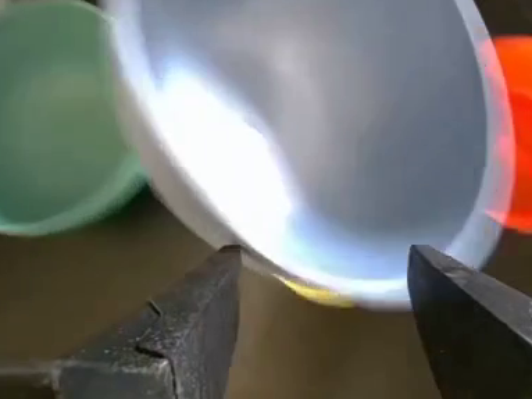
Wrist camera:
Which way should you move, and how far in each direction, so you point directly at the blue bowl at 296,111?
Just 0.9 centimetres to the left and 2.1 centimetres up.
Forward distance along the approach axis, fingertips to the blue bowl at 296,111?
About 9.3 centimetres, forward only.
